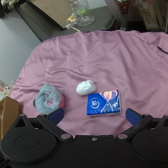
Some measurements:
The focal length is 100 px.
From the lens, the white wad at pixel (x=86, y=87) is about 21.4 centimetres away.
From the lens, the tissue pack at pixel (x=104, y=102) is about 19.2 centimetres away.
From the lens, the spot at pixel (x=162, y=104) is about 15.6 centimetres away.
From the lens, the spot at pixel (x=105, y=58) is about 26.7 centimetres away.
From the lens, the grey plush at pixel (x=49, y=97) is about 23.0 centimetres away.
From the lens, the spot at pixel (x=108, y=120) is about 18.9 centimetres away.
